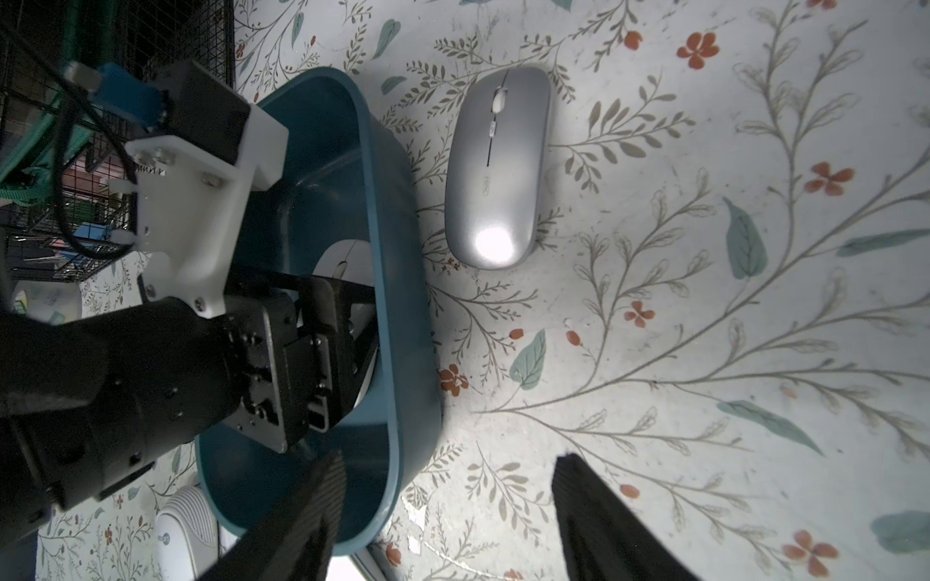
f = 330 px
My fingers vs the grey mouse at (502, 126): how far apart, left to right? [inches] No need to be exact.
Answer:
1 inch right, roughly.
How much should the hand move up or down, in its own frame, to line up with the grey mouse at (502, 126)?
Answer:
It's 8.0 centimetres up.
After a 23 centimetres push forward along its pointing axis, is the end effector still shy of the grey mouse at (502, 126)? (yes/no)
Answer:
no
